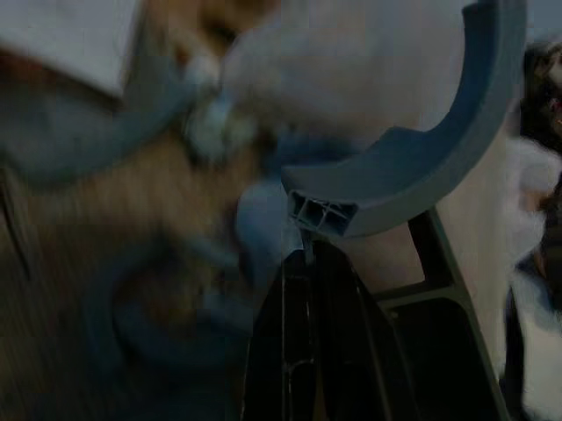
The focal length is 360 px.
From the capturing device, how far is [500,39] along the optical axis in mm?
76

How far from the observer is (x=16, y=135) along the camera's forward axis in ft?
0.455

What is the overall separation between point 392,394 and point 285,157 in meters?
0.149

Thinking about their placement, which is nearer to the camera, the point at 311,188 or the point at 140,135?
the point at 311,188

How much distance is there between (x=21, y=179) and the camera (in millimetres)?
138

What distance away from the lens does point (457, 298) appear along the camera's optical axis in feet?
0.324

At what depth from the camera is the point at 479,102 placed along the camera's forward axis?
8.0 cm

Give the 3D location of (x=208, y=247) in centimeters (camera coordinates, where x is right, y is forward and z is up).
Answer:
(-3.5, 16.8, -2.0)

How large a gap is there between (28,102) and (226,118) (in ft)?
0.283

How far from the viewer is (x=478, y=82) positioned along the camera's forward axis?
0.262 feet

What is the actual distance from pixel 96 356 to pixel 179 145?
0.109 meters

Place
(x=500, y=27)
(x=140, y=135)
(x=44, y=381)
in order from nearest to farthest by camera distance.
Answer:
(x=500, y=27) < (x=44, y=381) < (x=140, y=135)

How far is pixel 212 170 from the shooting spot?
0.195 meters

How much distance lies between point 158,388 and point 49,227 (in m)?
0.074

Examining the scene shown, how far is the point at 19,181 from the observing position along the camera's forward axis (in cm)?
13.8

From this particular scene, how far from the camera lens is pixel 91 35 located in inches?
6.91

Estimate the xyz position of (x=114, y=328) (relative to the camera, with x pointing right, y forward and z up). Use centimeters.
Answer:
(-6.0, 12.7, -4.4)

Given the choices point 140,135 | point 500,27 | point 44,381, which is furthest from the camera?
point 140,135

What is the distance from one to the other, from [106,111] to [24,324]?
95 mm

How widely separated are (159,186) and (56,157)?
0.045 m

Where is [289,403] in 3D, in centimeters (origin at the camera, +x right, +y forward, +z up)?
(0.1, 6.2, -3.4)

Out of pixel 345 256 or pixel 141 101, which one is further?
pixel 141 101

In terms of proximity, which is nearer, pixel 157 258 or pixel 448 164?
pixel 448 164
